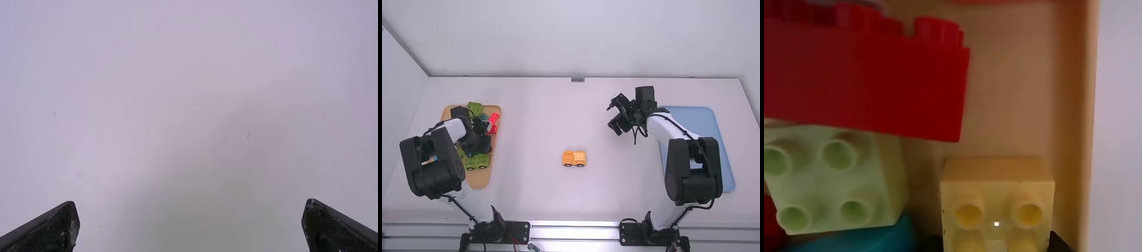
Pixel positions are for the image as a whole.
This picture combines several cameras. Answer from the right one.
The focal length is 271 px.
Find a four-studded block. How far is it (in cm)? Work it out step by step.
Position in the image: (998, 233)
Edge pixels: (942, 221), (1051, 221)
Size in the image = 1051 - 942 = 109 px
True size ≈ 3.1 cm
Distance from the camera = focal length · true size / size in the image = 271 · 3.1 / 109 = 7.7 cm
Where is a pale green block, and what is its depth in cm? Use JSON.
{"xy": [833, 177], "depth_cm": 7.2}
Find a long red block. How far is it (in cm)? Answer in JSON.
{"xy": [868, 82], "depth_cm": 5.4}
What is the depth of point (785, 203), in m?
0.074
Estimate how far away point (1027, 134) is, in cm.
9.0
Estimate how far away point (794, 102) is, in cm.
5.4
